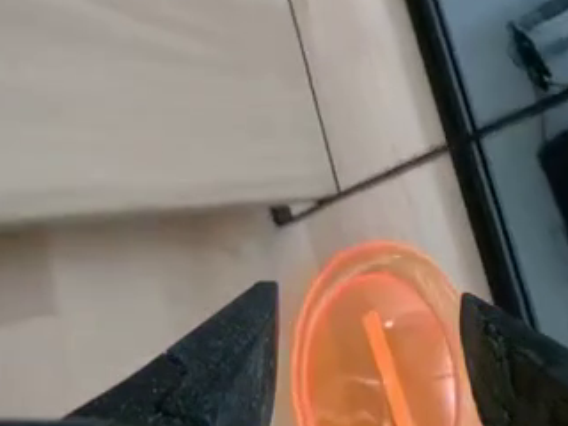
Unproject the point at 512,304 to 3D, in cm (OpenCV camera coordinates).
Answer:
(15.7, 6.3, 39.0)

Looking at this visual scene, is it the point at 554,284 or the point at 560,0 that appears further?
the point at 560,0

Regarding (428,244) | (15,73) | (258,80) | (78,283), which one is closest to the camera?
(15,73)

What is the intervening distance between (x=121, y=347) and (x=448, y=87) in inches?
11.56

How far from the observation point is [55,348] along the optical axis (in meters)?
0.22

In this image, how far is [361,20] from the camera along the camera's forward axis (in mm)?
391

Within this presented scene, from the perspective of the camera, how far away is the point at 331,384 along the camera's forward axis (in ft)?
0.96

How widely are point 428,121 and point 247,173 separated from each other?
0.21m

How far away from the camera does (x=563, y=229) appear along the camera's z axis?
2.23 meters

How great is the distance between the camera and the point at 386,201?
35.6cm

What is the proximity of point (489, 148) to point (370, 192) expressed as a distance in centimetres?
12.2

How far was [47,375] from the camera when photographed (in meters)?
0.22

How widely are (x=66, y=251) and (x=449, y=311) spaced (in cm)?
23.1

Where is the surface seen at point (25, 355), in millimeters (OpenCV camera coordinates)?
(-93, 52, 213)

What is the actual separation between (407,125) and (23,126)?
262mm

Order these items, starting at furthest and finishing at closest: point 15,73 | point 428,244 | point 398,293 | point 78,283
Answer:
point 428,244
point 398,293
point 78,283
point 15,73

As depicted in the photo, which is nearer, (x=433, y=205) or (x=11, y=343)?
(x=11, y=343)

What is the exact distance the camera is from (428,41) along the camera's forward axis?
1.384 ft

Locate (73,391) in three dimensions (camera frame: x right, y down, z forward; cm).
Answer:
(-7.9, 6.7, 22.0)

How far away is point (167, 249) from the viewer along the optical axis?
25.8 cm

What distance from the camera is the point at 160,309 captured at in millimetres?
249

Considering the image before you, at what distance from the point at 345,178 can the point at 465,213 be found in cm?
11.6
